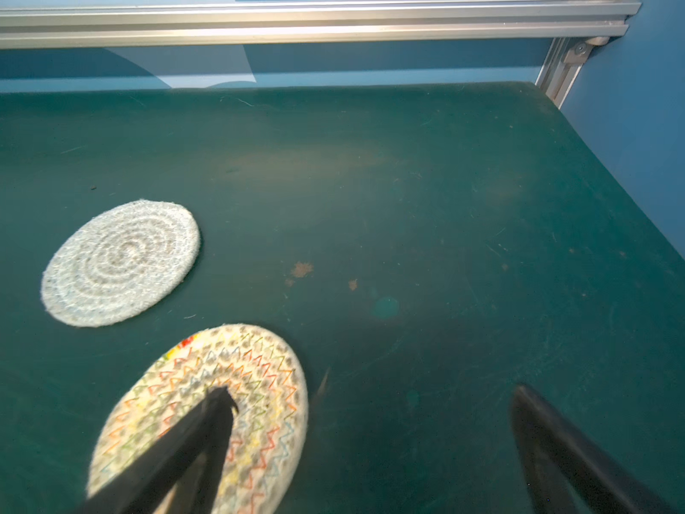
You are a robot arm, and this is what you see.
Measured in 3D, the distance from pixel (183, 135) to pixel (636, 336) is 43.8 cm.
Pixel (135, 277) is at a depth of 22.1 cm.
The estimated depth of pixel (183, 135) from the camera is 32.9 cm.
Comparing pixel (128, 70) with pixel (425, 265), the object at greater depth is pixel (128, 70).
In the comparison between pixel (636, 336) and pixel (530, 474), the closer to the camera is pixel (530, 474).
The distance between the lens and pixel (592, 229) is 22.9 cm.
